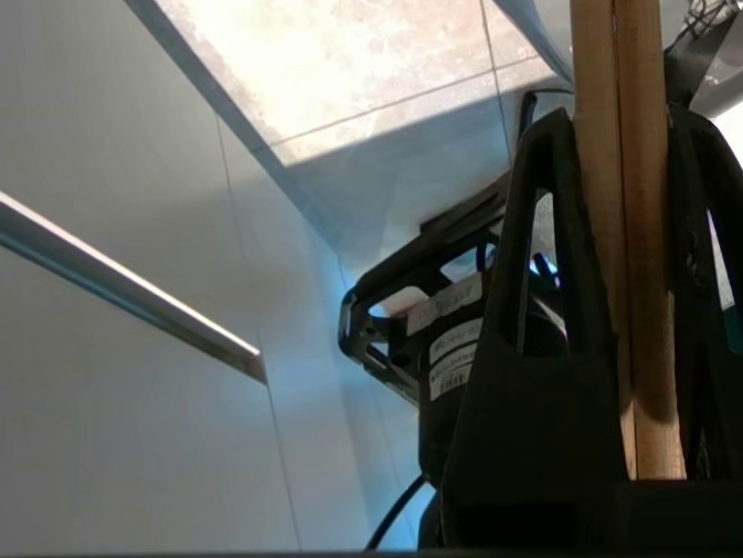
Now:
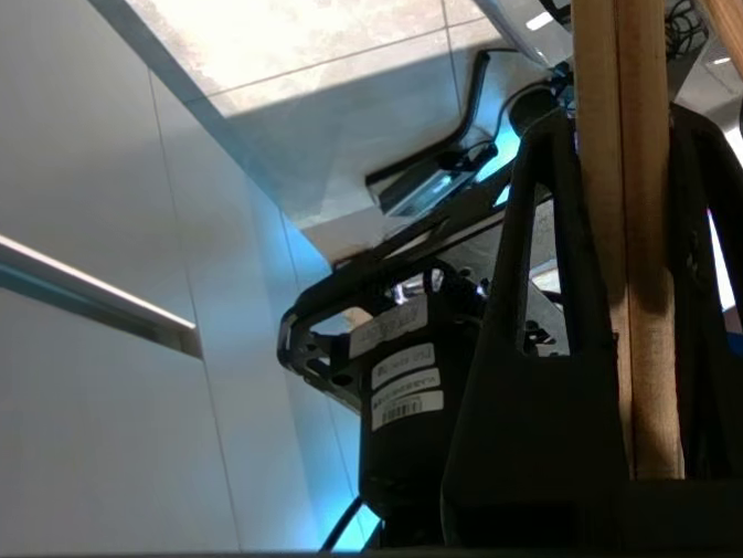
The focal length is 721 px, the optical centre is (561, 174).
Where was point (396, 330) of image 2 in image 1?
[452, 306]
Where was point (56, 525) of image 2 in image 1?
[130, 516]
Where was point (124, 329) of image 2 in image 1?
[192, 345]
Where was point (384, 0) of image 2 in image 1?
[433, 43]
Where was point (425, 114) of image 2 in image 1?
[476, 159]
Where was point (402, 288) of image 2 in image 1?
[456, 264]
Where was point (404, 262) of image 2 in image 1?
[457, 237]
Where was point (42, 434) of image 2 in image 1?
[117, 429]
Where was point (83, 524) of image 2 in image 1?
[154, 520]
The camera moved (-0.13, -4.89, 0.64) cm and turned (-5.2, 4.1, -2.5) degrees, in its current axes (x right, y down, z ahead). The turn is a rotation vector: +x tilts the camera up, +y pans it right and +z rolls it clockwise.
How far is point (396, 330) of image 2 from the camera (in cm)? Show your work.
In image 1: (452, 306)
Lens distortion: small
With the camera's turn undone = (452, 306) rotated by (5.2, -4.1, 2.5) degrees = (396, 235)
Disparity in y = 235 - 330 = -95 px
Pixels from centre = 235 - 174 = 61 px
Depth = (focal length * move down - pixels from centre * move ahead) / disparity = (721 * (-4.89) - 61 * 0.64) / (-95) = (-3525.69 - 39.04) / (-95) = -3564.73 / (-95) = 37.5 cm
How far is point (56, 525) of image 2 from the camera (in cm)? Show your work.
In image 1: (130, 516)
Lens distortion: small
With the camera's turn undone = (130, 516) rotated by (5.2, -4.1, 2.5) degrees = (61, 433)
Disparity in y = 433 - 525 = -92 px
Pixels from centre = 433 - 174 = 259 px
Depth = (focal length * move down - pixels from centre * move ahead) / disparity = (721 * (-4.89) - 259 * 0.64) / (-92) = (-3525.69 - 165.76) / (-92) = -3691.45 / (-92) = 40.1 cm
